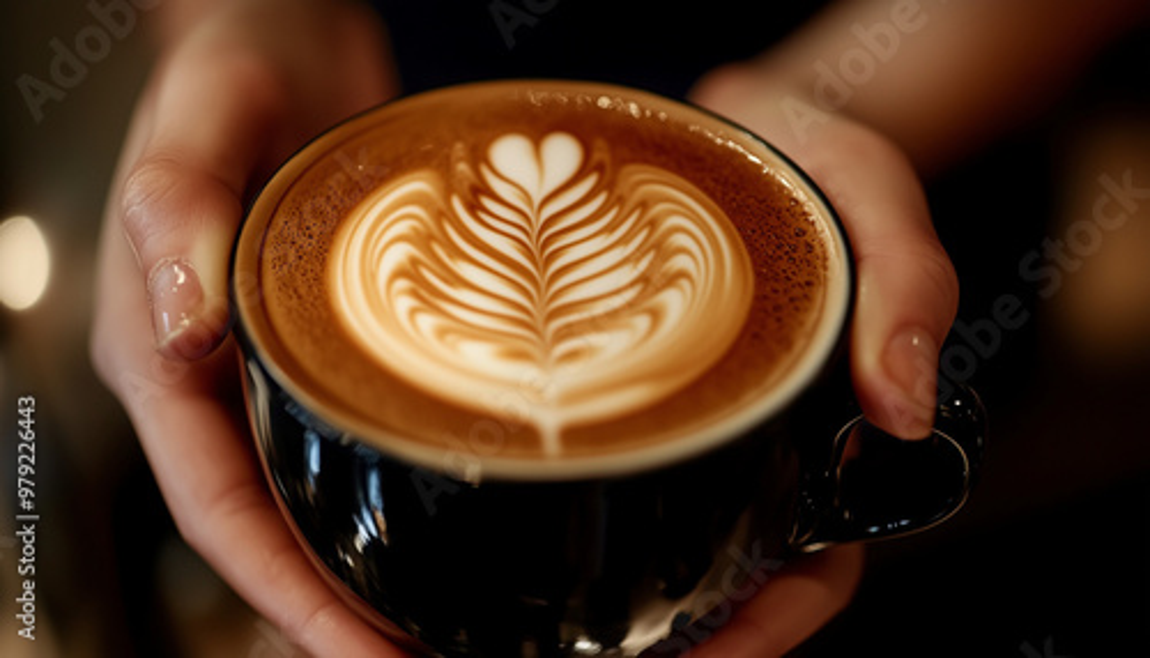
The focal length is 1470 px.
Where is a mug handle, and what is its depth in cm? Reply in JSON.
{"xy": [893, 477], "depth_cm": 27.5}
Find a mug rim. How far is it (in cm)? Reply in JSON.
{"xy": [560, 465], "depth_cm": 21.1}
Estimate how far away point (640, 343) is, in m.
0.239
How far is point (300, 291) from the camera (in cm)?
24.4
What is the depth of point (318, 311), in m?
0.241
